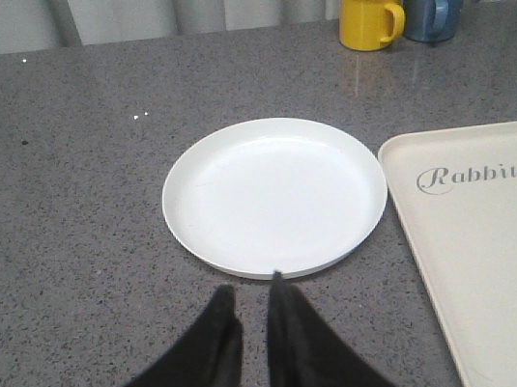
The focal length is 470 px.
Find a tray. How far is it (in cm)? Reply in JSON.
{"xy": [479, 192], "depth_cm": 38.6}
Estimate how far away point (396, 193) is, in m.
0.397
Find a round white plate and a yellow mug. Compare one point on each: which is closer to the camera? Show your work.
Round white plate: at (270, 195), depth: about 41.3 cm
Yellow mug: at (370, 23), depth: about 54.6 cm
Depths: 41.3 < 54.6
Closer to the camera: round white plate
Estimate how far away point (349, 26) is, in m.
0.562
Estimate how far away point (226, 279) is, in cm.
35.4
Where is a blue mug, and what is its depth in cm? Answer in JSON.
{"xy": [432, 19], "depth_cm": 54.7}
